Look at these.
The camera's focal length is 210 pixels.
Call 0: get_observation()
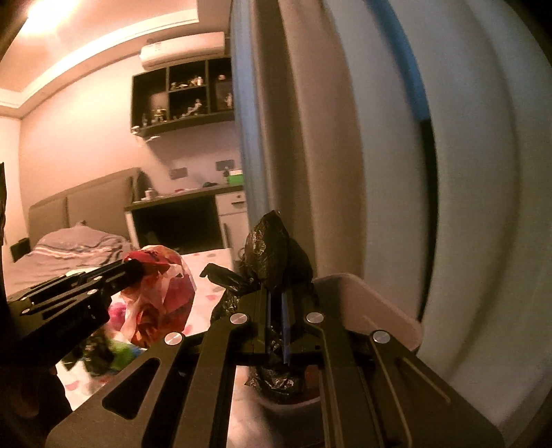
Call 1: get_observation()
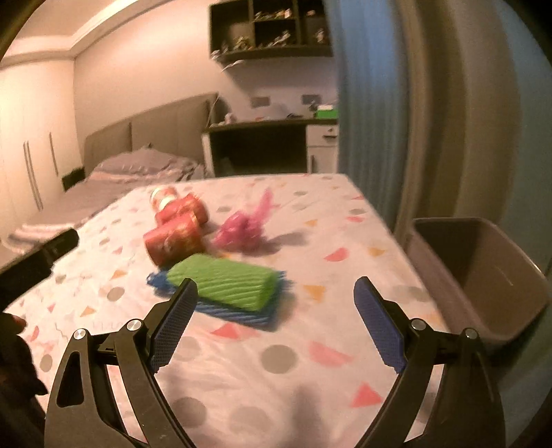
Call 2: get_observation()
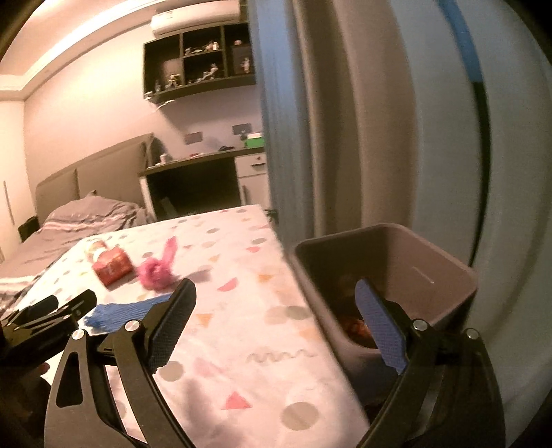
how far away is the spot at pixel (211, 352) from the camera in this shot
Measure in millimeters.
208 mm

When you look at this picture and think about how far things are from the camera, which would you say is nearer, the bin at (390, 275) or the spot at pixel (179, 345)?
the spot at pixel (179, 345)

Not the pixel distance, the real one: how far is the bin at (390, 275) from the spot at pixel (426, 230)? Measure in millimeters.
134 mm

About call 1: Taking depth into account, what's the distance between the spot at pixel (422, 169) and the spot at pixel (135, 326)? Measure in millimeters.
515 mm

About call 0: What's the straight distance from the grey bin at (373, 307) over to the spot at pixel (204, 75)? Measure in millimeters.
2009 mm

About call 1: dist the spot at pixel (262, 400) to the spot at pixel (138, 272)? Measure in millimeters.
254 mm

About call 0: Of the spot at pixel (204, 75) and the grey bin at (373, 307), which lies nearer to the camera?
the grey bin at (373, 307)

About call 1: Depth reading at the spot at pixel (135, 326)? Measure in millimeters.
63 mm

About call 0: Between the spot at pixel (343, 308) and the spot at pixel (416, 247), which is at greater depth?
the spot at pixel (343, 308)

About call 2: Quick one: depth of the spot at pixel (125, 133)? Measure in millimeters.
1538 mm

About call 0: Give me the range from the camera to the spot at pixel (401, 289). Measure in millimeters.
258 mm

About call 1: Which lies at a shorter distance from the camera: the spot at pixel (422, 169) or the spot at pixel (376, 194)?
the spot at pixel (422, 169)

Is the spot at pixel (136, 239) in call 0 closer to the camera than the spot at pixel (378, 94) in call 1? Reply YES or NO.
NO

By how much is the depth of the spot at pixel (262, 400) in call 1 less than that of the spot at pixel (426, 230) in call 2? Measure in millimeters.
176 mm

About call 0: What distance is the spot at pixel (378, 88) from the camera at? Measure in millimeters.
212 mm

